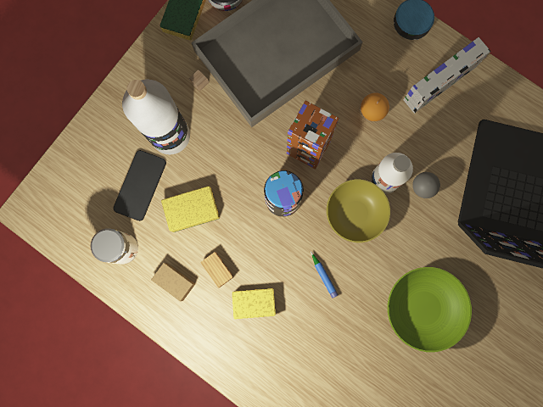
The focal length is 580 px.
What depth would a depth sensor at the camera report for the can at pixel (114, 247)?
3.7 feet, roughly.
What's the depth of the sponge at pixel (254, 303) in this frame?
Close to 3.9 feet.
which one closer to camera, the spot at pixel (310, 157) or the spot at pixel (148, 342)?
That would be the spot at pixel (310, 157).
Is it more than 9 feet from the camera to the tray at pixel (275, 52)? (yes/no)
no
Estimate how far from the lens the spot at pixel (163, 274) is.
3.9 feet.
Checking: how far is the sponge at pixel (254, 303) from the cube at pixel (198, 80)?
My estimate is 1.6 feet.
Let me know the depth of the cube at pixel (198, 80).
I'd say 4.1 feet.
